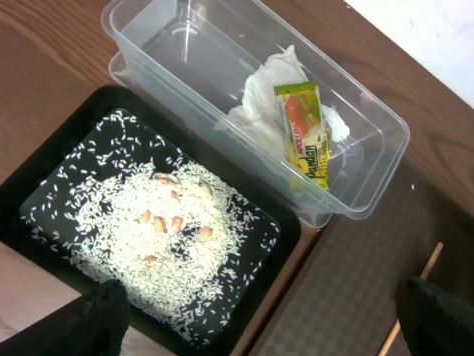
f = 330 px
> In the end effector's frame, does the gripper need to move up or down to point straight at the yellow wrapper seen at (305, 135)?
down
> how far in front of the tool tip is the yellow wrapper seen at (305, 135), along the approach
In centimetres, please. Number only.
31.0
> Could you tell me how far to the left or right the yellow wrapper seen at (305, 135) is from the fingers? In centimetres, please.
right by 5.4
